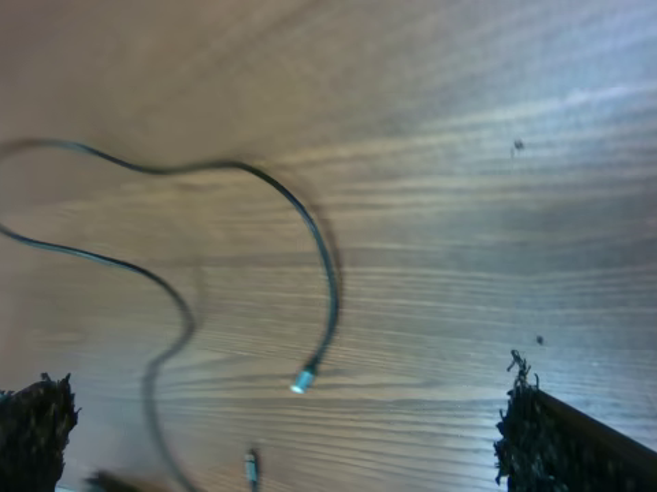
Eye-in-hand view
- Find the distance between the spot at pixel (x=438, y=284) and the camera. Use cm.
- It's roughly 28.2 centimetres from the lens.
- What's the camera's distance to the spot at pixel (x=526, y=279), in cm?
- I'd estimate 25.6 centimetres.
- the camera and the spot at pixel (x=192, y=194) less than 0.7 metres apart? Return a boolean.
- True
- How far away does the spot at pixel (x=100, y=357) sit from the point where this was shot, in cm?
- That's 51.2 centimetres.
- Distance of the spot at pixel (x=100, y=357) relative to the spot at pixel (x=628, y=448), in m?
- About 0.555 metres.
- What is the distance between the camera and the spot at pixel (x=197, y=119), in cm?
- 35.4 centimetres or so.
